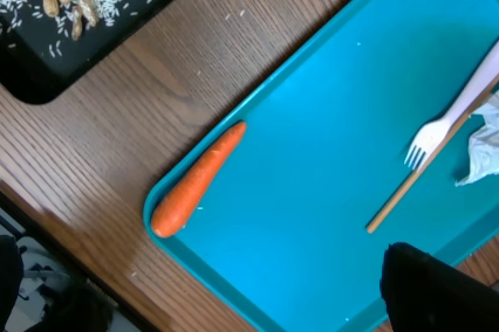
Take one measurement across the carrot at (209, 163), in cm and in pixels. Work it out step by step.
Actual size ~ 13.5 cm
Endpoints: (156, 234), (241, 121)
Size in the image = sqrt((241 - 156)**2 + (234 - 121)**2) = 141 px
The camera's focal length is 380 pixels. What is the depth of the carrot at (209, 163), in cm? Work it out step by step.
Distance = focal length * actual size / size in the image = 380 * 13.5 / 141 = 36.4 cm
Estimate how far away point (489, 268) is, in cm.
43.8
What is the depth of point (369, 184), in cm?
39.4
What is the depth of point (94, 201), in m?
0.38
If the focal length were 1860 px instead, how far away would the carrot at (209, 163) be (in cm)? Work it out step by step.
Distance = focal length * actual size / size in the image = 1860 * 13.5 / 141 = 178.1 cm
